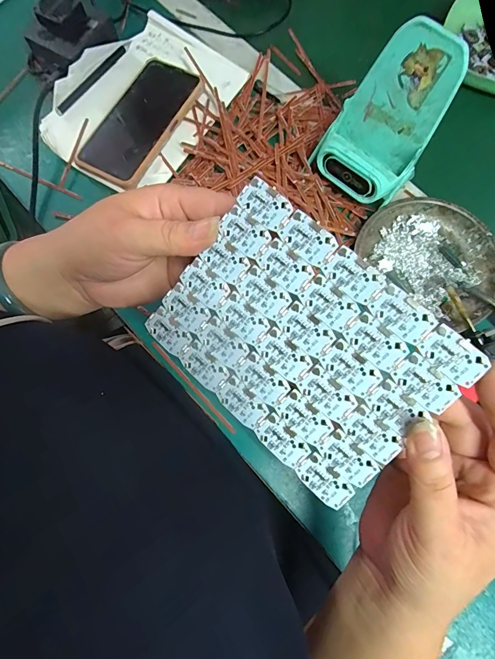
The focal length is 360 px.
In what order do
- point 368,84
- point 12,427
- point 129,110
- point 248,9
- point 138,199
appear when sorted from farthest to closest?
point 248,9 → point 129,110 → point 368,84 → point 12,427 → point 138,199

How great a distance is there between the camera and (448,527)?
0.17 meters

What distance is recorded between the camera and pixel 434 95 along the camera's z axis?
1.034 ft

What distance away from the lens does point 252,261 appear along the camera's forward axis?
19.6 cm

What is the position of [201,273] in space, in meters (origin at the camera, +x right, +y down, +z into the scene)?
(-0.026, -0.032, 0.205)

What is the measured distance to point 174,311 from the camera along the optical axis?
211mm

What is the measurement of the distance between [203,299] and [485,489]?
0.18 meters

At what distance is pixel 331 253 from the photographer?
0.597 feet

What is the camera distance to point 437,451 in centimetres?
16.7

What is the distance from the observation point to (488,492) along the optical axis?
0.590 feet

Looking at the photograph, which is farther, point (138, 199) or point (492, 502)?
point (138, 199)

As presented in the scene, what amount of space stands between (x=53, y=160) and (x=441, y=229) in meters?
0.44

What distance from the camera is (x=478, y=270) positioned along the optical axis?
375 mm

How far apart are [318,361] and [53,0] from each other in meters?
0.51

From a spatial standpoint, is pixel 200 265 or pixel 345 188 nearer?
pixel 200 265

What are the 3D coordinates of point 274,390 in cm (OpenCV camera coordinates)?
(1.4, 3.3, 19.6)

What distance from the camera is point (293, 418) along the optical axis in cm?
19.3

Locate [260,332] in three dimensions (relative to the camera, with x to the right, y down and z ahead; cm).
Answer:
(0.7, 0.2, 19.6)

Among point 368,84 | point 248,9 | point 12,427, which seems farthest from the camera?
point 248,9

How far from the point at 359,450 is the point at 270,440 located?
0.152ft

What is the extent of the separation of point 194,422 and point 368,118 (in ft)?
1.12

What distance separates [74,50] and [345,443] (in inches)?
19.73

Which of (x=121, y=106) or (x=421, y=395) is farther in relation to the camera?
(x=121, y=106)
